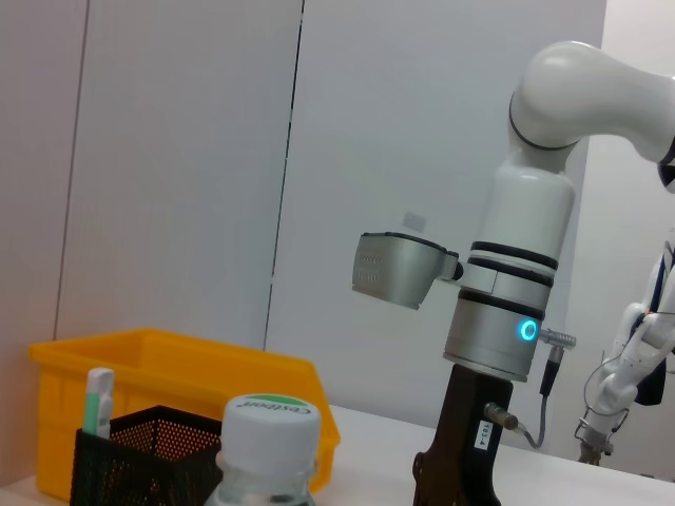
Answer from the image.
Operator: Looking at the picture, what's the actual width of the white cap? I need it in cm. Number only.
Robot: 3.1
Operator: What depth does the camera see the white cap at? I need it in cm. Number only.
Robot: 19.8
